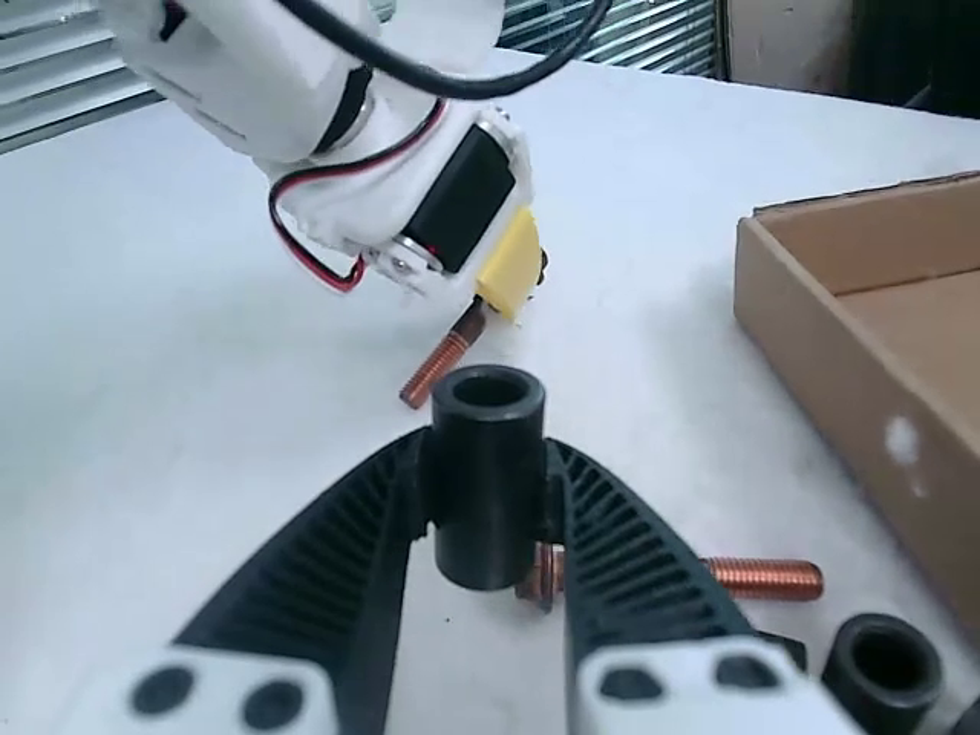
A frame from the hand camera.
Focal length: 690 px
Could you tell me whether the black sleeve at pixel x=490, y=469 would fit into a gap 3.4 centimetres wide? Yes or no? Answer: yes
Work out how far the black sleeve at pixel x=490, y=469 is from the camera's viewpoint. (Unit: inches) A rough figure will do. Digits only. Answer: 5
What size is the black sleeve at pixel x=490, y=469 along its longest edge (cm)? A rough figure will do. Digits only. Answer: 4
